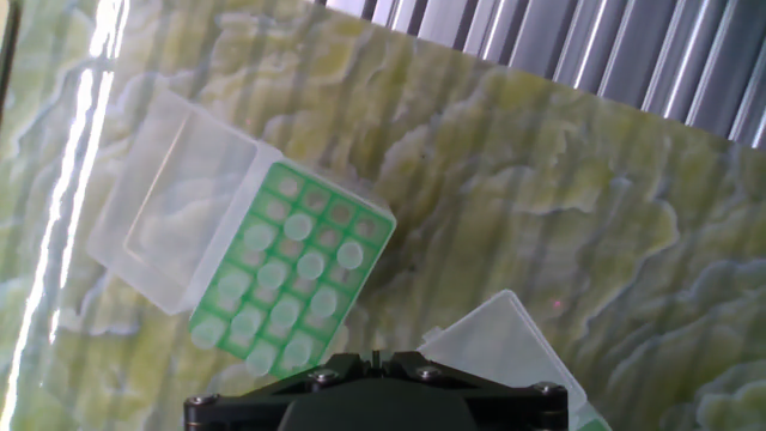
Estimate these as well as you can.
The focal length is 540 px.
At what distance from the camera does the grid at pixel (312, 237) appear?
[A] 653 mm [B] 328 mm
B
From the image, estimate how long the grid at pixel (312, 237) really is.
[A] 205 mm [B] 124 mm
B
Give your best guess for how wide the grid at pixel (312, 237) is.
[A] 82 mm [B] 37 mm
A
